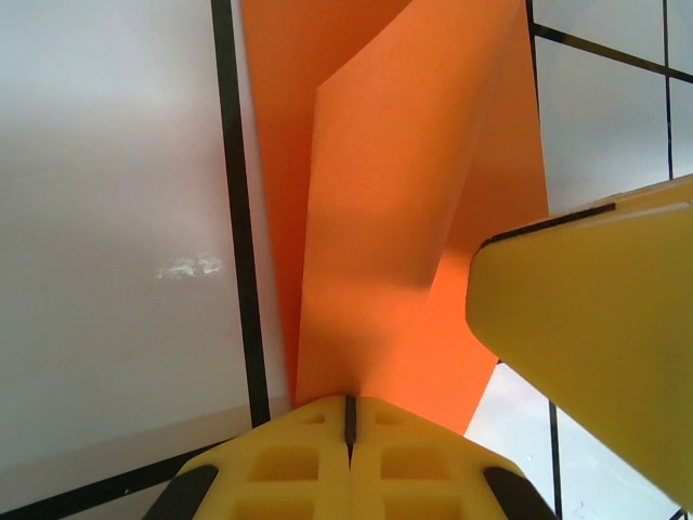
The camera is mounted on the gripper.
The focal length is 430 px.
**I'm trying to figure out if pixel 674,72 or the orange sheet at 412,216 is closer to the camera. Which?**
the orange sheet at 412,216

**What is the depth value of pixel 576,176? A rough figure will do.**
about 15 centimeters

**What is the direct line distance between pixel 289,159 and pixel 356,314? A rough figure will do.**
about 4 centimeters

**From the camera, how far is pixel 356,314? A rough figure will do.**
about 9 centimeters

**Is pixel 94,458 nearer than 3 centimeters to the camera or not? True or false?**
false

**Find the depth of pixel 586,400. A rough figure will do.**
about 5 centimeters

